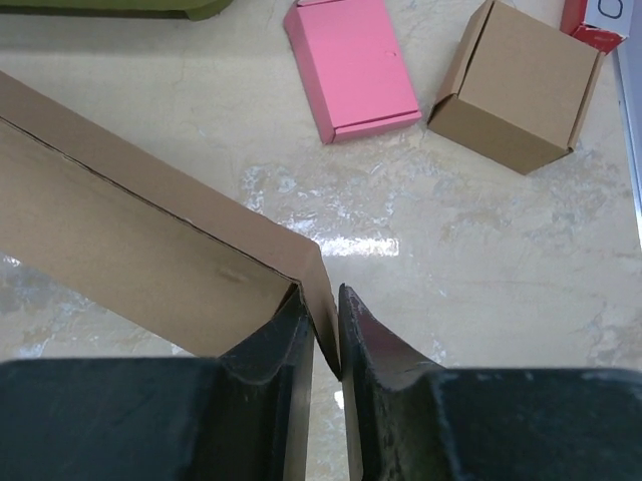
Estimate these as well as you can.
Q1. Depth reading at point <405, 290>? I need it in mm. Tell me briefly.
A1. The depth is 351mm.

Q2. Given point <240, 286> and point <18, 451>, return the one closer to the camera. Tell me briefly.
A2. Point <18, 451> is nearer.

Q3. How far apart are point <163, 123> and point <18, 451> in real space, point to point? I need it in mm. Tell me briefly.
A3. Somewhere around 361mm.

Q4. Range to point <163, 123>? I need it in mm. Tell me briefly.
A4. Estimated at 345mm.

